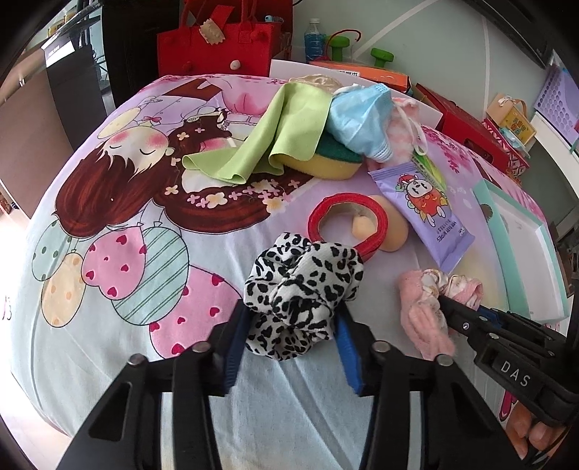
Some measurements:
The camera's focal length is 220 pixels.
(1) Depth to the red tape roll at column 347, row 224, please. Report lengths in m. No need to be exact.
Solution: About 0.17 m.
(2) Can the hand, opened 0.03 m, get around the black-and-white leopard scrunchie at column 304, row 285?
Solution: No.
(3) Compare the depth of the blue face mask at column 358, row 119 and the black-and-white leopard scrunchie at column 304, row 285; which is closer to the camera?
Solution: The black-and-white leopard scrunchie.
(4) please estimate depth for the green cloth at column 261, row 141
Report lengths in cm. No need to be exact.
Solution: About 16 cm.
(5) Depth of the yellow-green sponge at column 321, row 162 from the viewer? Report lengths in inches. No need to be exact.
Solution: About 7 in.
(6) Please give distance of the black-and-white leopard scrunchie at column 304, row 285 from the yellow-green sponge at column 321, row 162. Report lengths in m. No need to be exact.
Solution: About 0.12 m.
